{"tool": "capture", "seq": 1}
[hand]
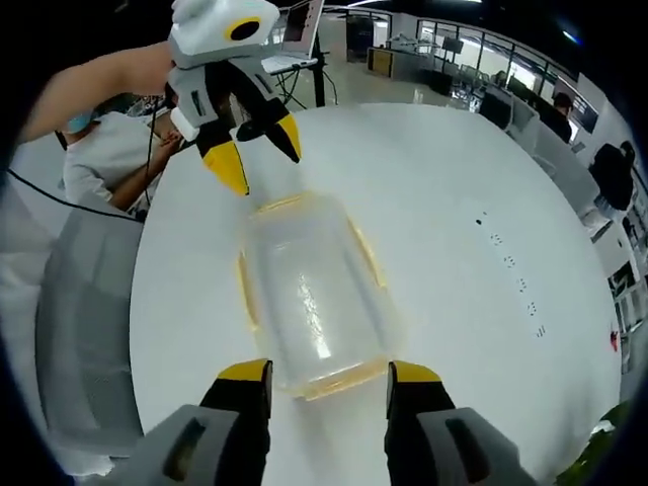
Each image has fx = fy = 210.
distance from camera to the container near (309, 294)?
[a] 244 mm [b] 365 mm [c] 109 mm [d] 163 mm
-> [a]
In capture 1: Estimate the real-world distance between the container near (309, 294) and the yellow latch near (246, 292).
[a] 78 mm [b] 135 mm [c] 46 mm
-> [a]
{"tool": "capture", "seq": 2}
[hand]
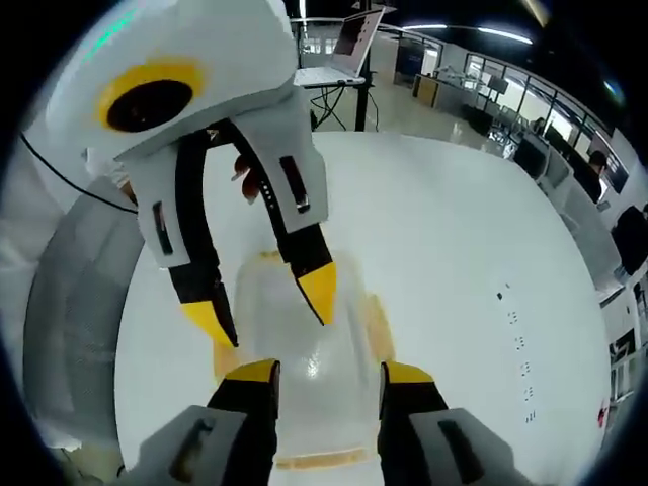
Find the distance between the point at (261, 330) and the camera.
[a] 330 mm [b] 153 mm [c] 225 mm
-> [c]
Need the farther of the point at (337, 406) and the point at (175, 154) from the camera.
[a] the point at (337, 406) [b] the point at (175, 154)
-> [a]
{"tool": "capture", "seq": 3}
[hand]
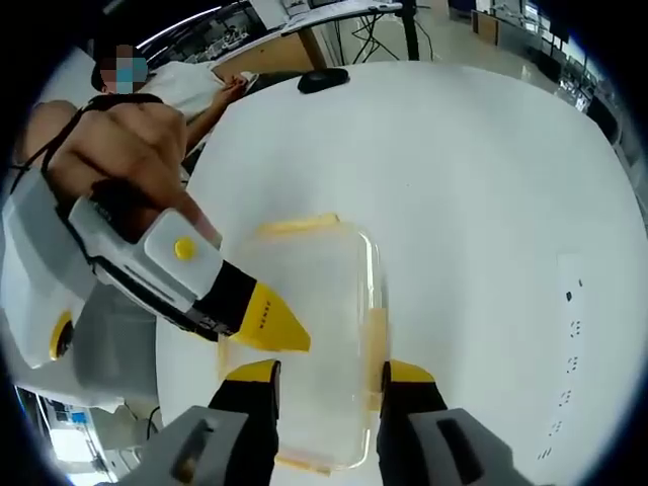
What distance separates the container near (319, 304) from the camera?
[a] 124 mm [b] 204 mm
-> [b]
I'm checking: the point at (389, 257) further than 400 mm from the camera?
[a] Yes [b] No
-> [b]
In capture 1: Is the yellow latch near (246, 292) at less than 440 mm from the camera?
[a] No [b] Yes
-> [b]
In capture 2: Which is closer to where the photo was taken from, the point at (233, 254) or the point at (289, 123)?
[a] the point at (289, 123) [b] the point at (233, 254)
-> [a]
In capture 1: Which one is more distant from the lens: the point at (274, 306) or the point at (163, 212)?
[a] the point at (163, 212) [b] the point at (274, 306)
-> [a]
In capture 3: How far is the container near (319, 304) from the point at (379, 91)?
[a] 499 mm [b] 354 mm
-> [b]
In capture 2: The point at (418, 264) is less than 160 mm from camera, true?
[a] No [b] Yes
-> [a]
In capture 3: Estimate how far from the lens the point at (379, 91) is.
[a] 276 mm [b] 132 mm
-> [a]
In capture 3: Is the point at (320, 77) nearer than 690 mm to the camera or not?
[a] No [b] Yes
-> [b]
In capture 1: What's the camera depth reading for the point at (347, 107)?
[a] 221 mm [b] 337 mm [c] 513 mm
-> [c]
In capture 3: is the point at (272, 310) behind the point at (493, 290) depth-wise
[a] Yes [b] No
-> [b]
